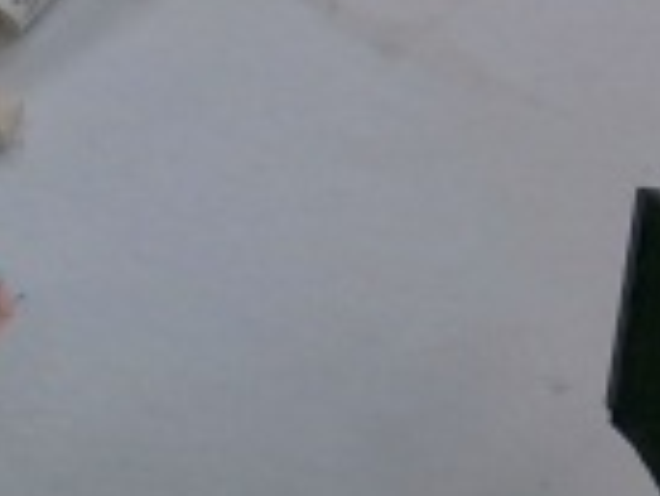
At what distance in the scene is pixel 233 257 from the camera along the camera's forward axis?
172 mm

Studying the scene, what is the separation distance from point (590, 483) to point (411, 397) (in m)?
0.028

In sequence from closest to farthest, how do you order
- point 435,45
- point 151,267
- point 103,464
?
1. point 103,464
2. point 151,267
3. point 435,45

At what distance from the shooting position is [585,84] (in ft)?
0.687

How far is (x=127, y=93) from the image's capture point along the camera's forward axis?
0.188m

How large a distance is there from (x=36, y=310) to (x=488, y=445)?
0.234 ft

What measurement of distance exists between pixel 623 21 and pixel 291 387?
11.2 cm

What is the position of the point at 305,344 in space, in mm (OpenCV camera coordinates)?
(-4, 15, 165)

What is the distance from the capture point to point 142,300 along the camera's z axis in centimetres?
16.4

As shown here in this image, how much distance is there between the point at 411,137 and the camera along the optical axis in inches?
7.63

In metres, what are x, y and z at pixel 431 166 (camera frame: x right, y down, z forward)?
(0.017, -0.015, 0.191)

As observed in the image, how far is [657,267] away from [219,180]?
3.68 inches

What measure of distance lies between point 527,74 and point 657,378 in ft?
0.381

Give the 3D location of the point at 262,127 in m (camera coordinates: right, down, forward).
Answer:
(-0.013, -0.022, 0.189)

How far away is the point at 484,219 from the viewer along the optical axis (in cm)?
18.6

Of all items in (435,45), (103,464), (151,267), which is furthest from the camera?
(435,45)

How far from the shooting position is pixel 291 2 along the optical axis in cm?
20.9

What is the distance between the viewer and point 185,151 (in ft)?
0.599

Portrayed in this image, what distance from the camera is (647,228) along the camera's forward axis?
0.342ft

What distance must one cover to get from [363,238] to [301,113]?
2.9 cm

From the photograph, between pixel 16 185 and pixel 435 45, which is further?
pixel 435 45

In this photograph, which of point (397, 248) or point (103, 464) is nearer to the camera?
point (103, 464)
